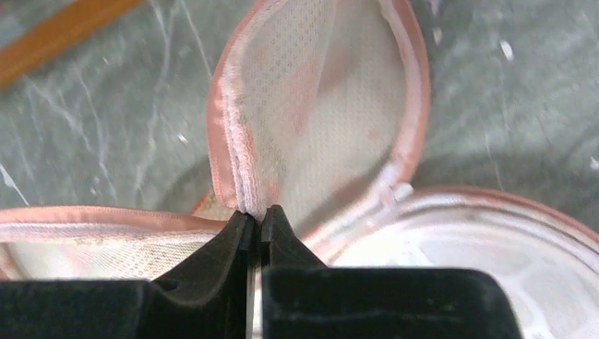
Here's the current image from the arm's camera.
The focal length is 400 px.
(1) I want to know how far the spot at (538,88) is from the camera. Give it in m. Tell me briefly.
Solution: 0.192 m.
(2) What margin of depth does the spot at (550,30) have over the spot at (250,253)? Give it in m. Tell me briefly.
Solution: Close to 0.086 m.
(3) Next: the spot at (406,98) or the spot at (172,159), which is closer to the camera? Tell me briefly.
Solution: The spot at (406,98), by the look of it.
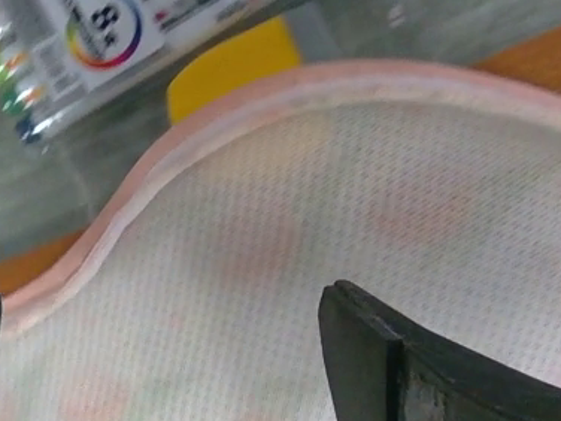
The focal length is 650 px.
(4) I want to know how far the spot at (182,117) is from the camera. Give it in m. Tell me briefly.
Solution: 0.194 m.
